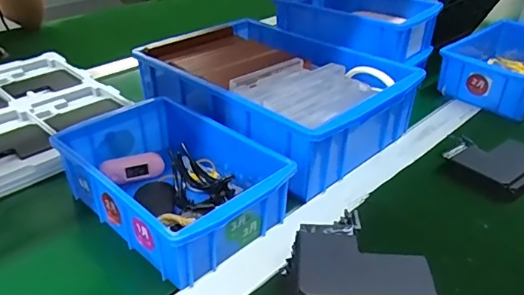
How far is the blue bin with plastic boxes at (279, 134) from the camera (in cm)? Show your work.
Endpoints: (133, 51), (405, 131)
Physical span ≈ 34.2 cm
Span in the image = √((405 − 133)² + (131 − 51)²) = 284 px
Focal length ≈ 460 px
Depth = focal length × physical span ÷ span in the image = 460 × 34.2 ÷ 284 = 55.4 cm
